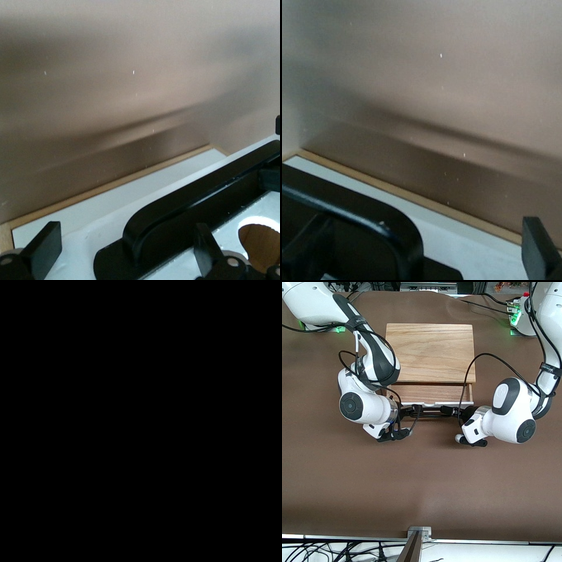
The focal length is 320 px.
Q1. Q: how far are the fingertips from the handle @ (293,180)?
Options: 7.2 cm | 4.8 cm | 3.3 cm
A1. 7.2 cm

